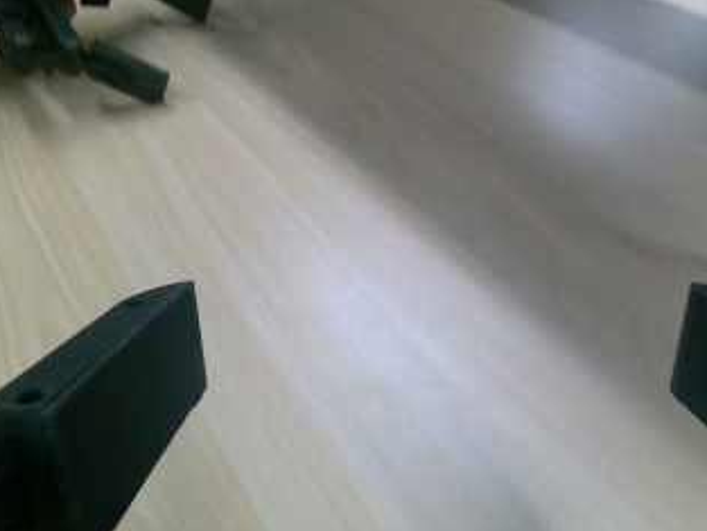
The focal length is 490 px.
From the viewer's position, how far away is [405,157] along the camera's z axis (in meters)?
0.251

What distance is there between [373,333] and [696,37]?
1.008 ft

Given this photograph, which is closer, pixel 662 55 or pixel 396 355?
pixel 396 355

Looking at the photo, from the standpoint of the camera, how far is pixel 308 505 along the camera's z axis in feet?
0.500

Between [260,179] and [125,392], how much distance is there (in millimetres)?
190

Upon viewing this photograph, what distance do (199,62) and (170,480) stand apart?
0.865ft

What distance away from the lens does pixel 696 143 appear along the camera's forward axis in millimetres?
241

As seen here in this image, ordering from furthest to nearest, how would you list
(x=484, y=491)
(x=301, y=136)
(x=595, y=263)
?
(x=301, y=136)
(x=595, y=263)
(x=484, y=491)

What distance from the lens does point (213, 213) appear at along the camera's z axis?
23.8 cm

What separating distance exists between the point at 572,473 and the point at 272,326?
0.118 m

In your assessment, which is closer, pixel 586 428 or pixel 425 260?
pixel 586 428

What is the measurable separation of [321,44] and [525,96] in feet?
0.457

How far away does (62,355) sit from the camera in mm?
68

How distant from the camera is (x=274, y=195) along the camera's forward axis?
24.3 centimetres

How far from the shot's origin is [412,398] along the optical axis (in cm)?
17.0

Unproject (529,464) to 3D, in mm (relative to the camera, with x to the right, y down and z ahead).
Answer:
(57, 64, 153)

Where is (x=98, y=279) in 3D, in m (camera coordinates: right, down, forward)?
(-0.109, 0.006, 0.218)

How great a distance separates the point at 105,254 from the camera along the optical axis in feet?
0.744

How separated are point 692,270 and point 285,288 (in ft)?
0.557

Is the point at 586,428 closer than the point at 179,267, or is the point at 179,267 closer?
the point at 586,428

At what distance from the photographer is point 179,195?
24.8 cm

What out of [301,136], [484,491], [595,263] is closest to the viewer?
[484,491]

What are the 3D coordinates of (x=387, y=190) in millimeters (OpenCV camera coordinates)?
(17, -36, 236)
